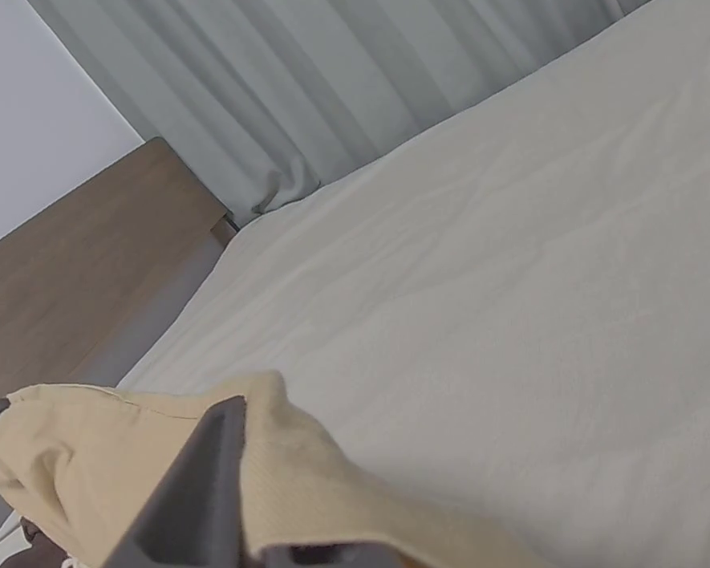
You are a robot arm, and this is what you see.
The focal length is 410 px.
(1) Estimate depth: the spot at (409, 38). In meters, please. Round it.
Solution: 0.97 m.
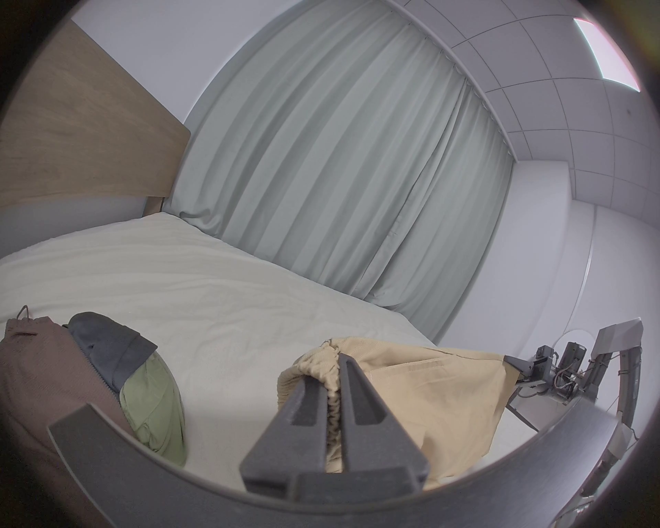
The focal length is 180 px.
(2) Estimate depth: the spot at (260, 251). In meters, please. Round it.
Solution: 1.04 m.
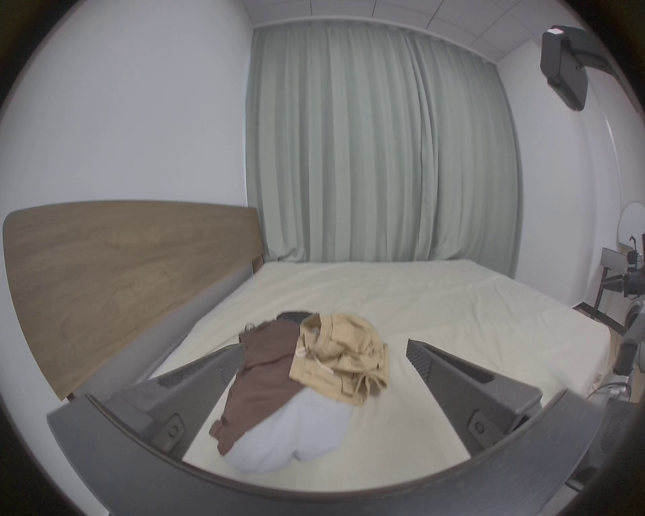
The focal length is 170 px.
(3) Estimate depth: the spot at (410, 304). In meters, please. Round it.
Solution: 0.74 m.
